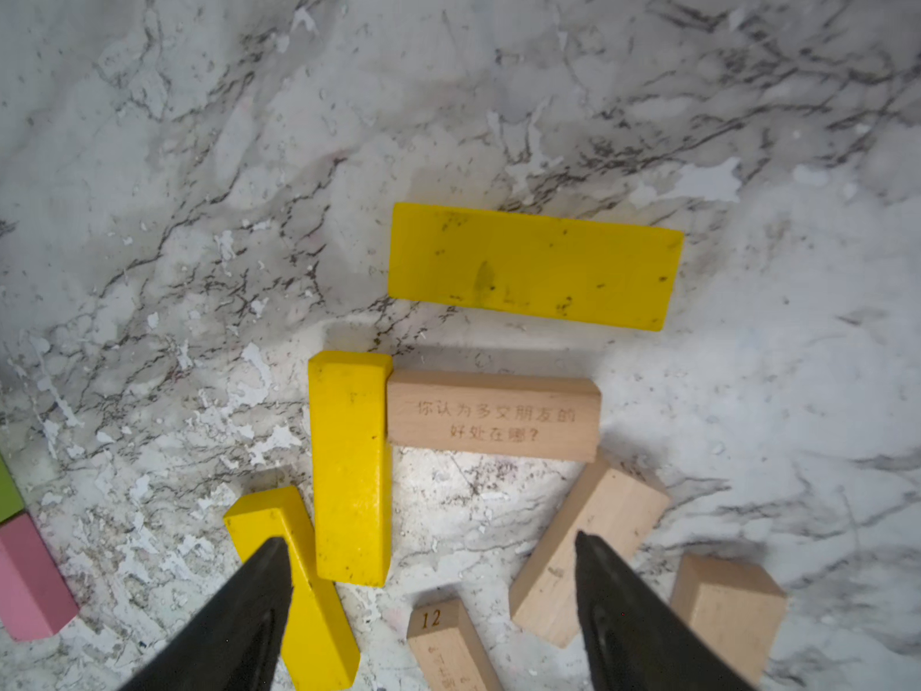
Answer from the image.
Lining my fingers up with the yellow block at <521, 264> takes a sideways move of 3 centimetres right.
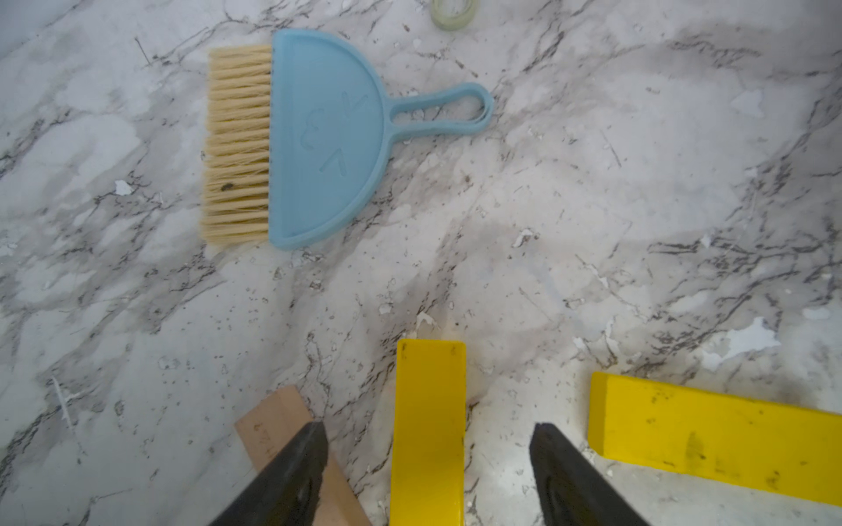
Lining my fingers up with the blue plastic dustpan takes a sideways move of 5 centimetres left.
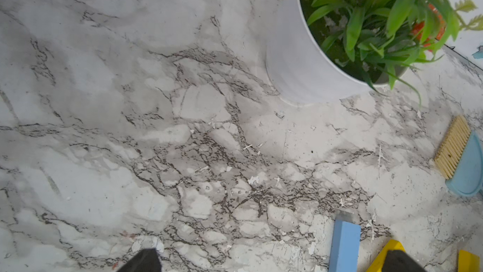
Lining my fingers up with the white plant pot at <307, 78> takes a sideways move of 3 centimetres right.
